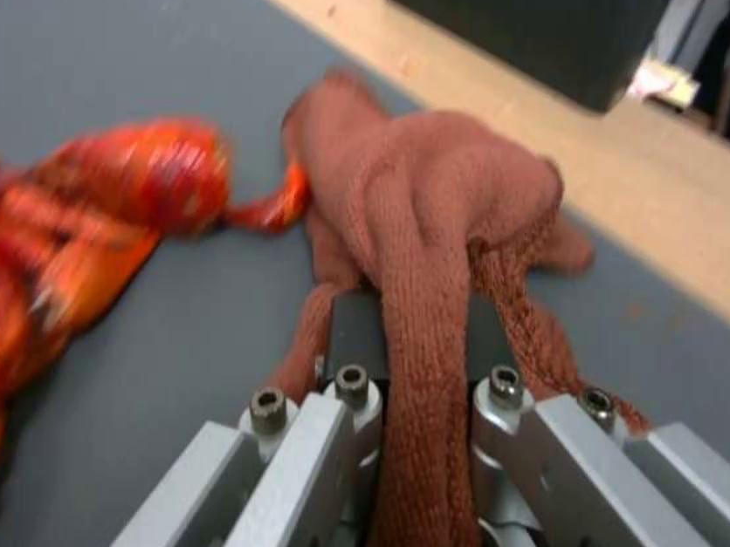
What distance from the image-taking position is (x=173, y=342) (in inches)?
5.26

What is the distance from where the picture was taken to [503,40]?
35.7cm

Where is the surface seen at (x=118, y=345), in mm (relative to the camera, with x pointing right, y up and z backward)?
(-75, -16, -128)

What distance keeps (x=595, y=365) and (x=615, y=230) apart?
0.10m

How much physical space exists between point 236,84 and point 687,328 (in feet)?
0.80

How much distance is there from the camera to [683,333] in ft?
0.60

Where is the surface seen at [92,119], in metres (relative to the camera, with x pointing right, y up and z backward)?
(-0.124, 0.053, -0.192)

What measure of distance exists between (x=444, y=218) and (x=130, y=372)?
98 mm

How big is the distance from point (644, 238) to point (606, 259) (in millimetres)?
42

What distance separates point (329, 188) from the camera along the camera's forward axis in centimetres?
14.4

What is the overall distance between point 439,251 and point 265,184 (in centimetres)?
10.1

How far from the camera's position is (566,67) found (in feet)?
1.10

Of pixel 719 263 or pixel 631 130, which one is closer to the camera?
pixel 719 263

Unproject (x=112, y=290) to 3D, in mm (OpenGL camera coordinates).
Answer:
(-81, -4, -135)

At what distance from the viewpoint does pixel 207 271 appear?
0.500 feet

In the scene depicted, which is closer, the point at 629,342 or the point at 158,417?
the point at 158,417

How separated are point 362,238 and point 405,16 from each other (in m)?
0.33

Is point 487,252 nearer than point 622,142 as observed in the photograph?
Yes

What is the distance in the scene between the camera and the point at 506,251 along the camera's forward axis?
152 millimetres

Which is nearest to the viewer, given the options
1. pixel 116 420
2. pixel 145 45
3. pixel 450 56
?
pixel 116 420

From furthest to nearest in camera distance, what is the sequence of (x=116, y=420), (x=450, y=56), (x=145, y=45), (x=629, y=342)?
1. (x=450, y=56)
2. (x=145, y=45)
3. (x=629, y=342)
4. (x=116, y=420)

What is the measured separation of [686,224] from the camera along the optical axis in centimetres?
25.1

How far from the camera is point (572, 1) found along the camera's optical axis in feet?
1.03
